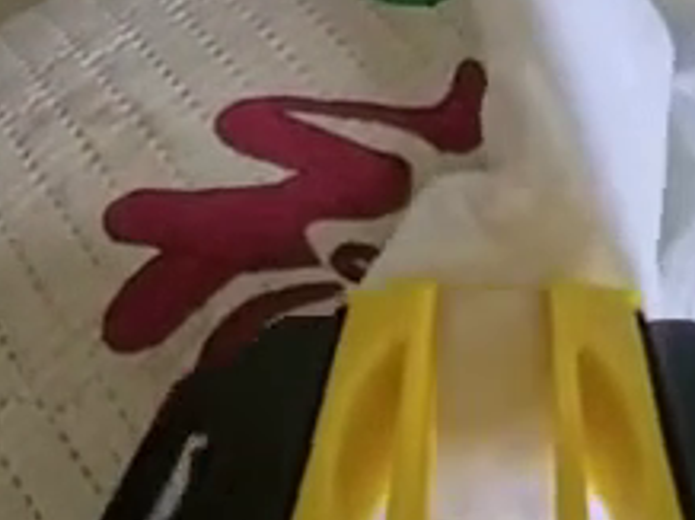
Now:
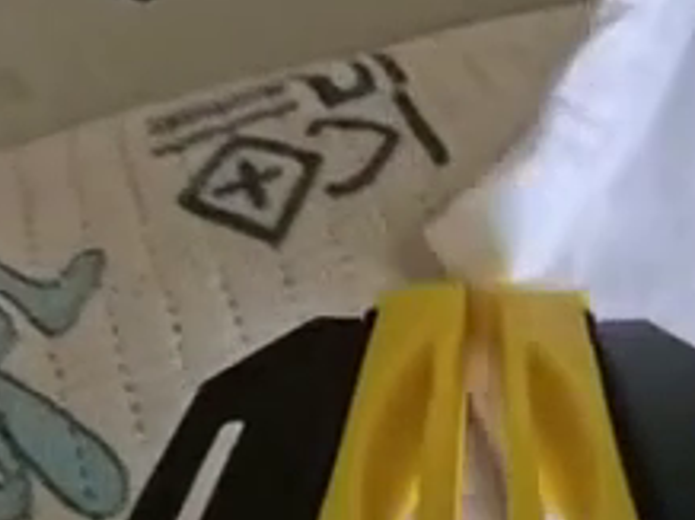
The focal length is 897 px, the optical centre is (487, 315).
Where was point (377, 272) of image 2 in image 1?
out of view
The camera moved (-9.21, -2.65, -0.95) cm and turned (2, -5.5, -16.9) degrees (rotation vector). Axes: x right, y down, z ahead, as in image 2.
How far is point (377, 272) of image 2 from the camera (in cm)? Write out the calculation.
Match in image 1: out of view, so can't triangulate
Depth by eye ≈ 20.4 cm
